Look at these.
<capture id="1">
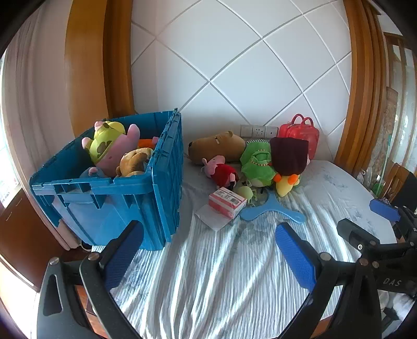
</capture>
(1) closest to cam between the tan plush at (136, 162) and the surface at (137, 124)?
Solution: tan plush at (136, 162)
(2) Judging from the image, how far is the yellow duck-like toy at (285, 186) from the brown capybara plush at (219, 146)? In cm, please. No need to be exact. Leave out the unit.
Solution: 37
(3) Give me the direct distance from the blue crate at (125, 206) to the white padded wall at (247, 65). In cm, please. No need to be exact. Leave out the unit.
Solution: 89
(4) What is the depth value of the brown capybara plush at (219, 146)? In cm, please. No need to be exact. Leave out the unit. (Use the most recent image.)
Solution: 77
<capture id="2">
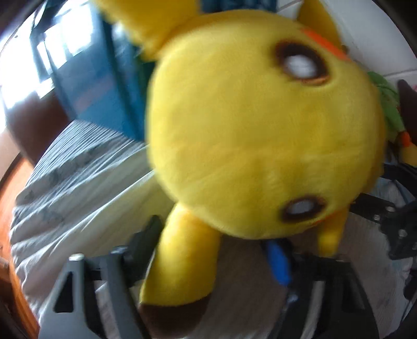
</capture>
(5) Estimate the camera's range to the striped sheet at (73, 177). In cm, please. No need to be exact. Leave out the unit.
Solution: 15
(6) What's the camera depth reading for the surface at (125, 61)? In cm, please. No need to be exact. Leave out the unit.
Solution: 9
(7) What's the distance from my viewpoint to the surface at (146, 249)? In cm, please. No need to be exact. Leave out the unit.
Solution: 7
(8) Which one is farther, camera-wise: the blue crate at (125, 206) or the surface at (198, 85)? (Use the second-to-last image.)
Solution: surface at (198, 85)
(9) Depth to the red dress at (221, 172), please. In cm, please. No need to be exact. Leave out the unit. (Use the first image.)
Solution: 66
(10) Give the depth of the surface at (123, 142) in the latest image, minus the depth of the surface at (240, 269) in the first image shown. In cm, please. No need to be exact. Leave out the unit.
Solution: -21
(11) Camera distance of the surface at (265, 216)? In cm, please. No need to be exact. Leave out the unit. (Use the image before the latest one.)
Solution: 56
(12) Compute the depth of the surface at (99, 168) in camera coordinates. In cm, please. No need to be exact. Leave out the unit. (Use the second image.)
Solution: 16
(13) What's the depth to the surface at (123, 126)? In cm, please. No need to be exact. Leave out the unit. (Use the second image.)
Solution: 17
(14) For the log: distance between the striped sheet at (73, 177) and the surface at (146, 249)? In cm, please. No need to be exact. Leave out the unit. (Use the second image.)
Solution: 17
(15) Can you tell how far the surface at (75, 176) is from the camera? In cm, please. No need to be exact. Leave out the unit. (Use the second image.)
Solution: 15
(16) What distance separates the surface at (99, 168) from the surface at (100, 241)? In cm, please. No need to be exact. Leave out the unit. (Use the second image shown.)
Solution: 9
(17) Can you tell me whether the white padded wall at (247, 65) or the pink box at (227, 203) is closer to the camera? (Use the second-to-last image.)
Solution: pink box
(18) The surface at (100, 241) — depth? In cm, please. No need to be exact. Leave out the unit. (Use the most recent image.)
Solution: 11
